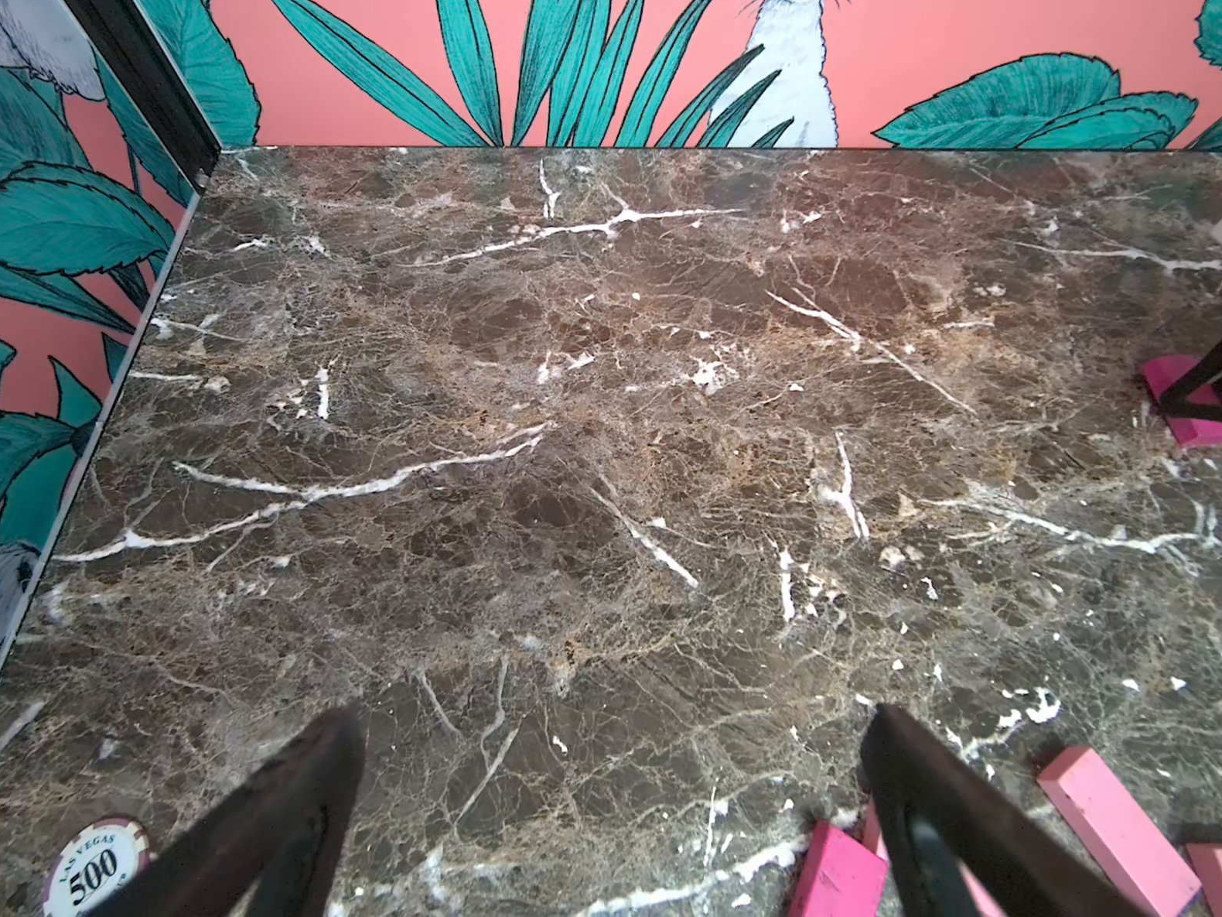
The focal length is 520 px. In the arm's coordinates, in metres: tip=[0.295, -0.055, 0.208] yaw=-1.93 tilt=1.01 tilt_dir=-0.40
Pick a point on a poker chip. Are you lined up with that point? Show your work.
Poker chip: pixel (104, 853)
Going straight down, the gripper lands at: (586, 757)
Gap right in the image ≈ -0.215 m
Gap up in the image ≈ -0.036 m
Image right, in the arm's axes = (cos(yaw), sin(yaw)) = (cos(-1.93), sin(-1.93)) = (-0.352, -0.936)
Image up, in the arm's axes = (-sin(yaw), cos(yaw)) = (0.936, -0.352)
Move = gap right * image right + gap up * image up = -0.215 * (-0.352, -0.936) + (-0.036) * (0.936, -0.352) = (0.042, 0.214) m
Goal = tip + move = (0.295, -0.055) + (0.042, 0.214) = (0.337, 0.159) m
Distance to move = sqrt(0.042^2 + 0.214^2) = 0.218 m
Lined up (within 0.02 m)? 0.218 >= 0.02, so no
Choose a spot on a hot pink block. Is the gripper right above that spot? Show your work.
Hot pink block: pixel (1089, 795)
Going straight down, the gripper lands at: (586, 757)
Gap right in the image ≈ 0.246 m
Gap up in the image ≈ -0.015 m
Image right, in the arm's axes = (cos(yaw), sin(yaw)) = (cos(-1.93), sin(-1.93)) = (-0.352, -0.936)
Image up, in the arm's axes = (-sin(yaw), cos(yaw)) = (0.936, -0.352)
Move = gap right * image right + gap up * image up = 0.246 * (-0.352, -0.936) + (-0.015) * (0.936, -0.352) = (-0.101, -0.225) m
Goal = tip + move = (0.295, -0.055) + (-0.101, -0.225) = (0.194, -0.280) m
Distance to move = sqrt((-0.101)^2 + (-0.225)^2) = 0.247 m
Lined up (within 0.02 m)? 0.247 >= 0.02, so no
